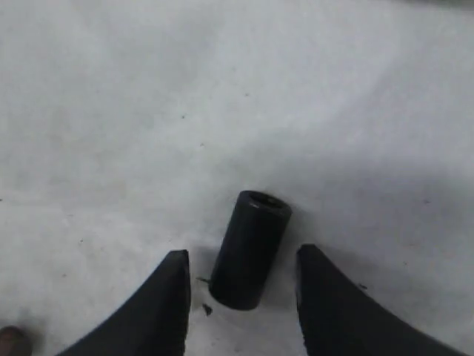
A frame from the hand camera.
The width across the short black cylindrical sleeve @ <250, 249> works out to 2 cm.
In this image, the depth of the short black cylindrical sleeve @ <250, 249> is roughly 12 cm.
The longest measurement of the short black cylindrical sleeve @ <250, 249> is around 4 cm.
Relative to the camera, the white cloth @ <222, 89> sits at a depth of 13 cm.
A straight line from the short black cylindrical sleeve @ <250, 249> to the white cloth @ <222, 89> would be 5 cm long.
